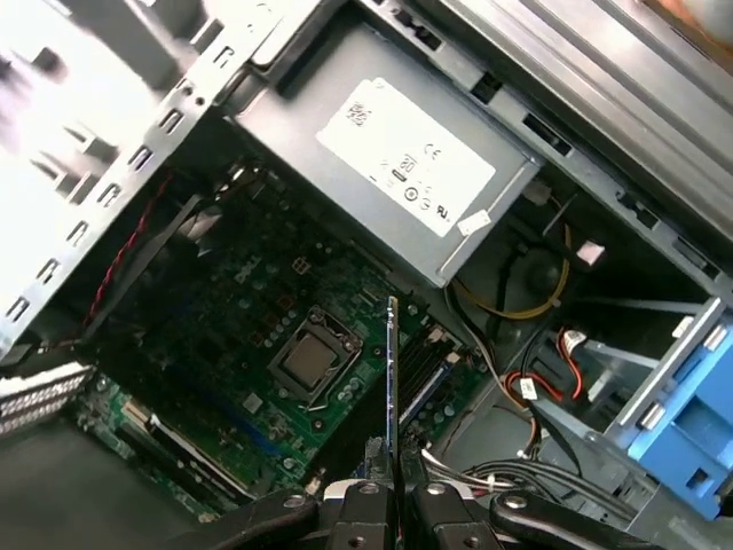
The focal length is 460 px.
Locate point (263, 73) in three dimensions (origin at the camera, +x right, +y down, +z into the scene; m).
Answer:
(-0.047, -0.096, 0.209)

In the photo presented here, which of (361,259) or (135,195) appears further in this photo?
(361,259)

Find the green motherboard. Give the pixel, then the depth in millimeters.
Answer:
(246, 356), 362 millimeters

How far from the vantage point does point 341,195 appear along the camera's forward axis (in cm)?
22.0

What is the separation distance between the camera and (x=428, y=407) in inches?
13.85

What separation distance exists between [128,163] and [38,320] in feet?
0.278

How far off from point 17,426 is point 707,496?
404mm

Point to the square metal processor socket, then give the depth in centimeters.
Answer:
(307, 361), 35.6 centimeters

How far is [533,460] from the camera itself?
1.020 feet

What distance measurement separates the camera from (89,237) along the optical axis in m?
0.204

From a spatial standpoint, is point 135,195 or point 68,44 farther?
point 68,44

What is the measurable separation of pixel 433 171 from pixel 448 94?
3.8 cm

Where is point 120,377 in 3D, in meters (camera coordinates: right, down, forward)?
(-0.161, 0.064, 0.297)

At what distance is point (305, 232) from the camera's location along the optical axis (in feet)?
1.192

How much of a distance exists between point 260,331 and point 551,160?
0.245 m

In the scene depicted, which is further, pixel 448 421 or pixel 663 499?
pixel 448 421

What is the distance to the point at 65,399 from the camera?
1.133 ft

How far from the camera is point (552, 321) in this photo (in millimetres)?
367

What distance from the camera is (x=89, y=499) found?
311mm
